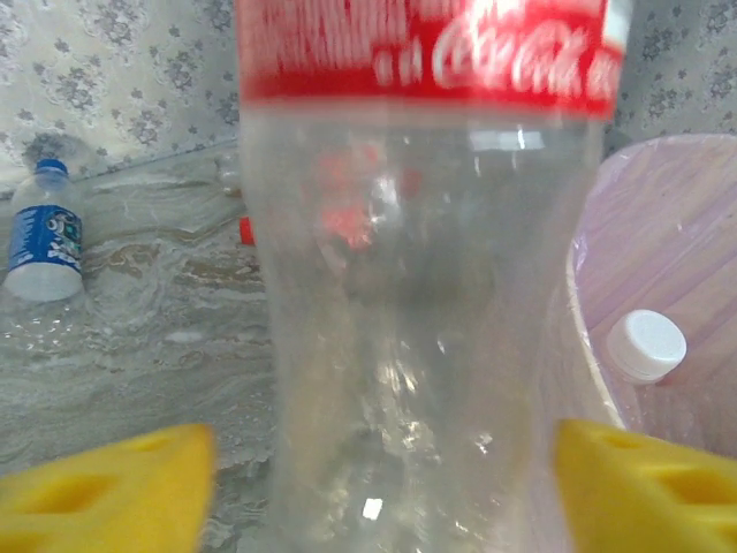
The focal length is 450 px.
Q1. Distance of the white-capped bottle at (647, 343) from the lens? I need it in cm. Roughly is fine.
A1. That's 21 centimeters.

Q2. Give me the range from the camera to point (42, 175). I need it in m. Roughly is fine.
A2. I'd estimate 0.48 meters.

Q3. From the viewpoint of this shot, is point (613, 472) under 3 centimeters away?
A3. No.

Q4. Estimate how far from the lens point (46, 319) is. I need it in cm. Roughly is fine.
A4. About 42 centimeters from the camera.

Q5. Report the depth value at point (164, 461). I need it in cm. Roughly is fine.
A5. Somewhere near 7 centimeters.

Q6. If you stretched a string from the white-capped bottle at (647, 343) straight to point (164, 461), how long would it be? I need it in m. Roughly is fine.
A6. Straight line: 0.22 meters.

